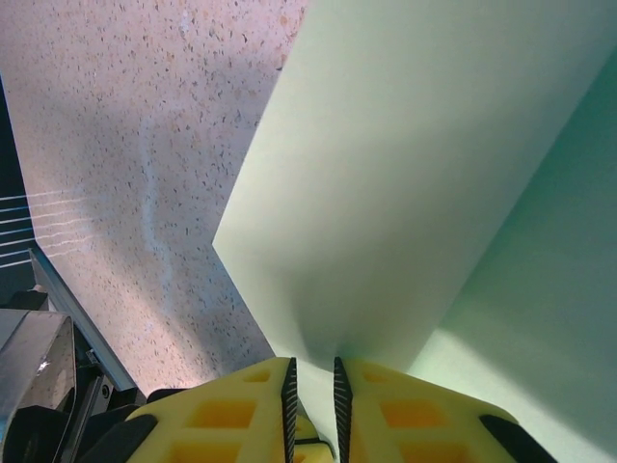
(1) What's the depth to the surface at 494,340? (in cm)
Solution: around 9.3 cm
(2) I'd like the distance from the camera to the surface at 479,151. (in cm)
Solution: around 8.1 cm
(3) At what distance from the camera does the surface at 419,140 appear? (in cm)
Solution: around 8.4 cm
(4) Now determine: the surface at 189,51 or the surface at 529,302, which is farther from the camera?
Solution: the surface at 189,51
